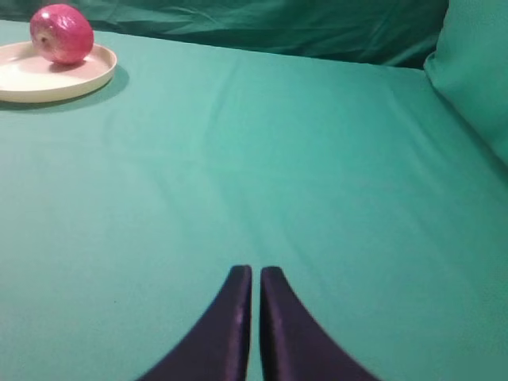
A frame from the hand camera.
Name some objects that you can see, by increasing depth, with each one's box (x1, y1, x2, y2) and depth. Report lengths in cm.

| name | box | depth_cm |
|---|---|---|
| red apple | [30, 4, 94, 64] | 51.8 |
| beige plate | [0, 42, 117, 103] | 53.5 |

